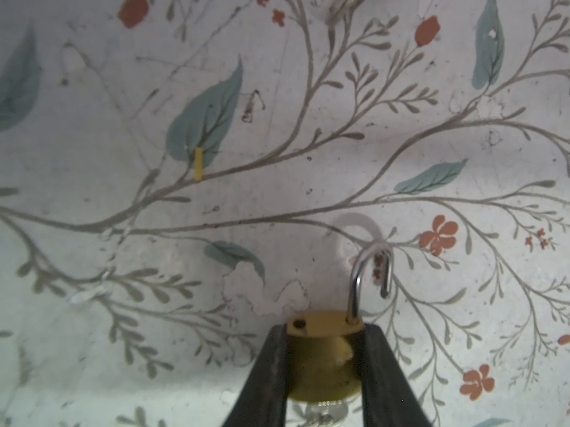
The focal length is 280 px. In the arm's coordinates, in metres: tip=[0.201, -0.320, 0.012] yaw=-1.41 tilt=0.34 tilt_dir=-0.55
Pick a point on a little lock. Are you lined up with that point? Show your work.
Little lock: at (320, 366)
Where the gripper would land: (322, 342)
Offset right in the picture ~ -0.003 m
Offset up in the picture ~ 0.004 m
Picture right, in the arm's axes = (cos(yaw), sin(yaw)) = (cos(-1.41), sin(-1.41)) = (0.160, -0.987)
Picture up, in the arm's axes = (-sin(yaw), cos(yaw)) = (0.987, 0.160)
Move = offset right * picture right + offset up * picture up = -0.003 * (0.160, -0.987) + 0.004 * (0.987, 0.160) = (0.003, 0.004) m
Goal = tip + move = (0.201, -0.320) + (0.003, 0.004) = (0.204, -0.316) m
Distance to move = sqrt(0.003**2 + 0.004**2) = 0.005 m
Lined up (within 0.02 m)? 0.005 < 0.02, so yes
